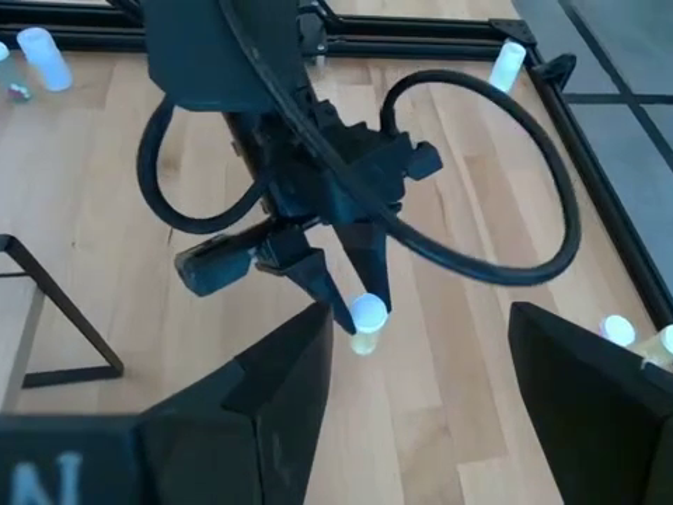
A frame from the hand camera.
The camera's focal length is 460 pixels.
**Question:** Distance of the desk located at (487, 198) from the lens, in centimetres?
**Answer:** 51.7

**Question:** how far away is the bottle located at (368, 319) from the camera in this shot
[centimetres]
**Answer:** 30.2

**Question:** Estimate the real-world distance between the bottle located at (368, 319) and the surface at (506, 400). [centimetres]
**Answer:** 18.1

